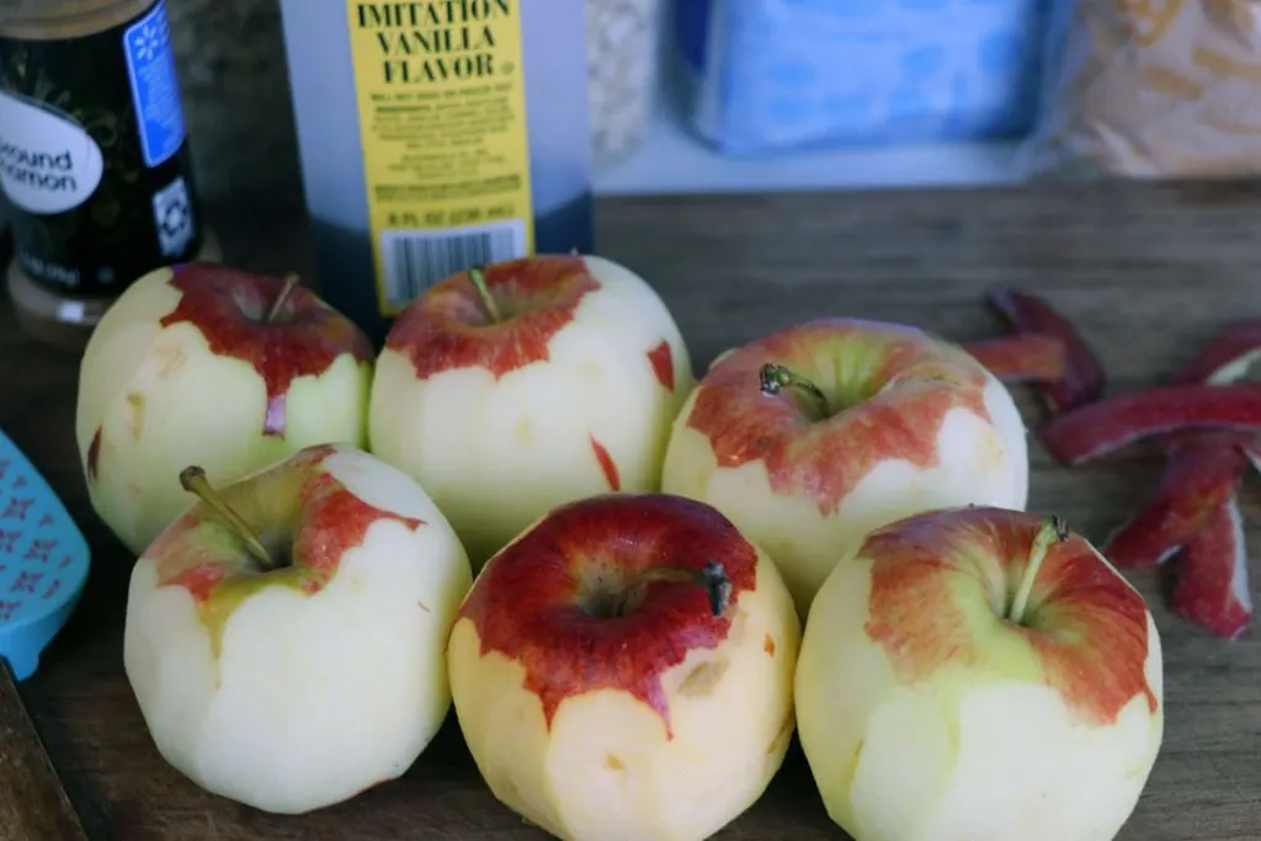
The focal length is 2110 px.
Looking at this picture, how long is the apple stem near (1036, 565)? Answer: 2.1 cm
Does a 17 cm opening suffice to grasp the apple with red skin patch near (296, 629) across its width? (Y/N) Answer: Y
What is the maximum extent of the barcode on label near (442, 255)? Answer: 3.6 cm
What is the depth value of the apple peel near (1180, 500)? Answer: 48.0 cm
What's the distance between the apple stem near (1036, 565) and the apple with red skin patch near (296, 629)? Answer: 13.8 cm
